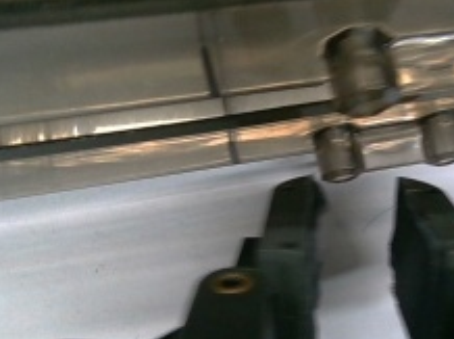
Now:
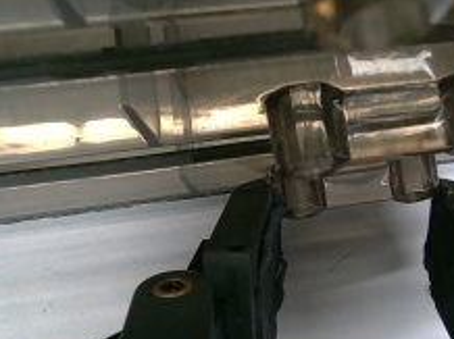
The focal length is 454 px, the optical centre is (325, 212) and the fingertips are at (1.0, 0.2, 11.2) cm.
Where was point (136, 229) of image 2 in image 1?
[180, 198]
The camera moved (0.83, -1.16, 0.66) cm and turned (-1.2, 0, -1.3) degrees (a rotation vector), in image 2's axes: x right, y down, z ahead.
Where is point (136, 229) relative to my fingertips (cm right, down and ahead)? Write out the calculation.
Match in image 1: (180, 198)
Lens distortion: small
With the camera's turn undone = (180, 198) rotated by (1.2, 0, 1.3) degrees = (180, 185)
Disparity in x = 180 - 136 = 44 px
Pixels from centre = 180 - 325 = -145 px
Depth = (focal length * move right - pixels from centre * move ahead) / disparity = (454 * 0.83 - (-145) * 0.66) / 44 = (376.82 - (-95.7)) / 44 = 472.52 / 44 = 10.7 cm
Right of the camera = (x - centre x) * depth / focal length = (136 - 325) * 10.7 / 454 = -4.5 cm
Down from the camera = (y - centre y) * depth / focal length = (229 - 212) * 10.7 / 454 = 0.4 cm
Offset = (right, down, depth) - fingertips = (-4.5, 0.4, 10.7) - (1.0, 0.2, 11.2) = (-5.5, 0.2, -0.5) cm
Is that point where the fingertips would close? no
